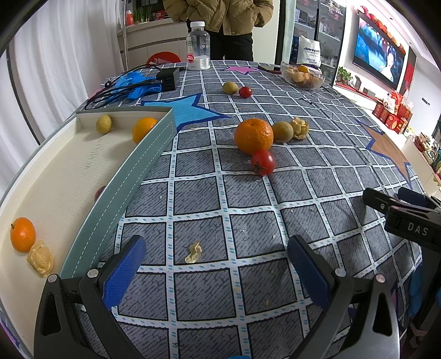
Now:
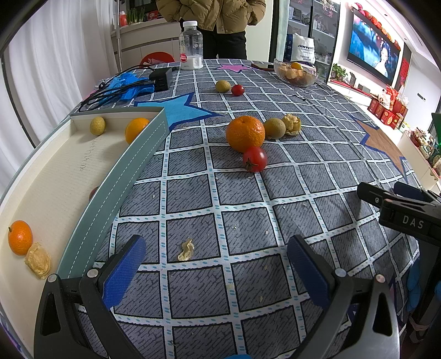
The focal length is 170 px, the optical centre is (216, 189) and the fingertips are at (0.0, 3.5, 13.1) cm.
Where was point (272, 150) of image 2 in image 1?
[280, 153]
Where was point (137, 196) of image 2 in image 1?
[144, 196]
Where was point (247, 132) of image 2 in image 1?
[256, 135]
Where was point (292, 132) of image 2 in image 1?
[299, 135]
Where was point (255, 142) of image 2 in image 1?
[264, 145]
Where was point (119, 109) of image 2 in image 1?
[126, 108]
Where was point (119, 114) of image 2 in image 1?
[126, 113]
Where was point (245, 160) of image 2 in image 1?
[254, 163]
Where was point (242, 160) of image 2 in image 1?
[251, 163]
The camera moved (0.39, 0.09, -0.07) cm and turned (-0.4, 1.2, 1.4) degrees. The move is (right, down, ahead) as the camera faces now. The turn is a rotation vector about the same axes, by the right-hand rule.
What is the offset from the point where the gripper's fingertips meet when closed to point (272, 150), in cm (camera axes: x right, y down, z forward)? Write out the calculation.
Same point in image 1: (280, 153)
Lens distortion: small
Corrected for the turn = (280, 153) rotated by (0.4, -1.2, -1.4) degrees = (275, 151)
Shift in x = 275 − 272 = 3 px, too small to triangulate
Depth ≈ 17.3 cm
Right of the camera ≈ 6.1 cm
Down from the camera ≈ -4.2 cm
Offset = (right, down, depth) − fingertips = (6.1, -4.2, 17.3) − (0.0, 3.5, 13.1) = (6.1, -7.7, 4.2) cm
Between the fingers? no
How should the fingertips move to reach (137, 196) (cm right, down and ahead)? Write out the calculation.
Same point in image 1: (144, 196)
Lens distortion: small
Corrected for the turn = (144, 196) rotated by (0.4, -1.2, -1.4) degrees = (140, 197)
Shift in x = 140 − 137 = 3 px, too small to triangulate
Depth ≈ 13.8 cm
Right of the camera ≈ -6.9 cm
Down from the camera ≈ 0.6 cm
Offset = (right, down, depth) − fingertips = (-6.9, 0.6, 13.8) − (0.0, 3.5, 13.1) = (-6.9, -2.9, 0.7) cm
Between the fingers? no
